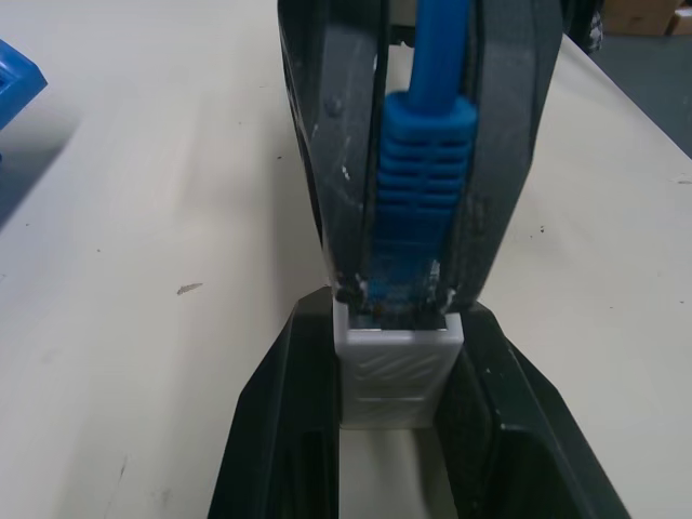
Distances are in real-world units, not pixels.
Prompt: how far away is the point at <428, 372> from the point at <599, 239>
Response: 8.8 centimetres

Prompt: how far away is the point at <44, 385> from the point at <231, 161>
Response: 9.3 centimetres

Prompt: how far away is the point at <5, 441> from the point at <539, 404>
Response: 10.6 centimetres

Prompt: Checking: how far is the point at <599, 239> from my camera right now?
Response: 12.8 centimetres

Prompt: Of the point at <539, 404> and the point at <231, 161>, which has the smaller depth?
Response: the point at <539, 404>

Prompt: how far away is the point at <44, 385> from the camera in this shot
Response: 9.8 centimetres

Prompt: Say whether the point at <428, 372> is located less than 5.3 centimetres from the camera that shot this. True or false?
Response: false

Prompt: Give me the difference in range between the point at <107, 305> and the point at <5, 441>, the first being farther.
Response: 2.3 centimetres

